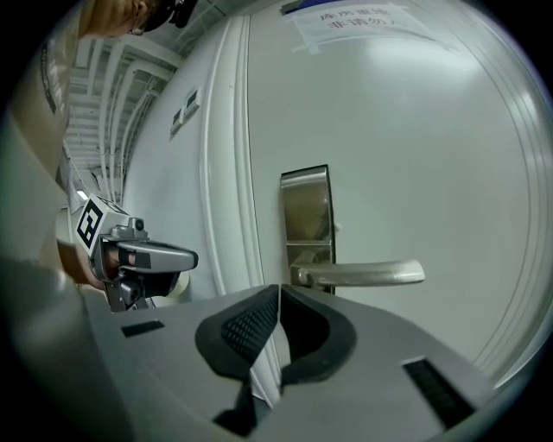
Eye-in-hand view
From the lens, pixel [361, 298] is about 6.2 inches away.
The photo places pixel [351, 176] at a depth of 6.0 inches.
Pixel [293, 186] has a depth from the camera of 7.1 inches.
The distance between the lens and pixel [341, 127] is 5.8 inches.
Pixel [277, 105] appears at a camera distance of 7.2 inches.
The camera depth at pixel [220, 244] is 9.7 inches.
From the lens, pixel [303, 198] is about 6.9 inches away.
